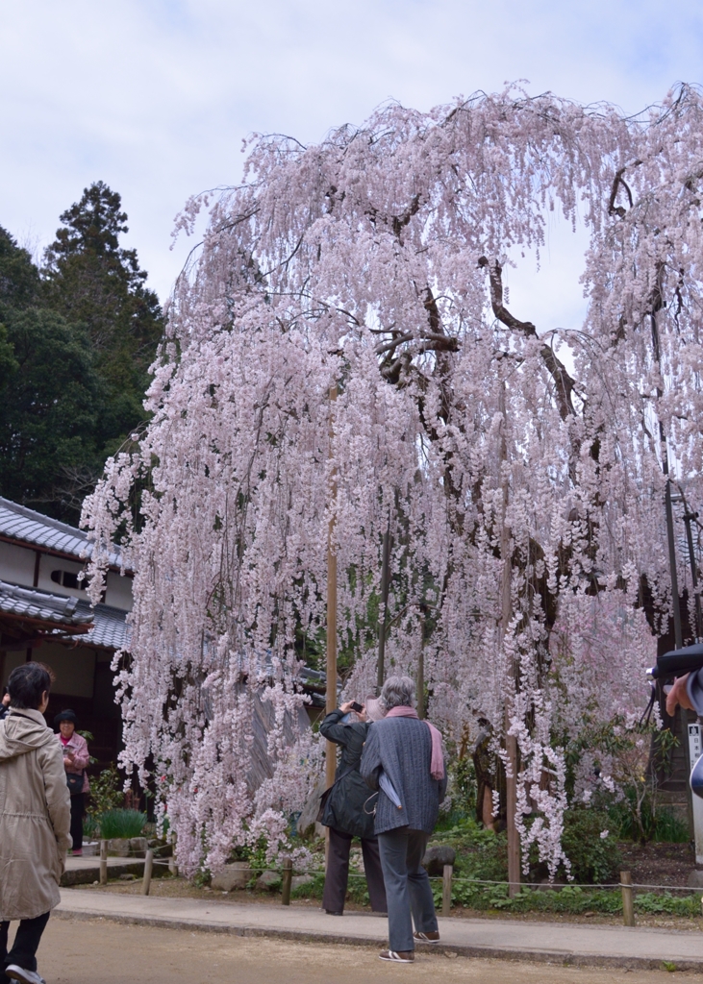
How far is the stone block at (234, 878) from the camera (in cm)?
818.0
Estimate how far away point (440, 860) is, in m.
8.078
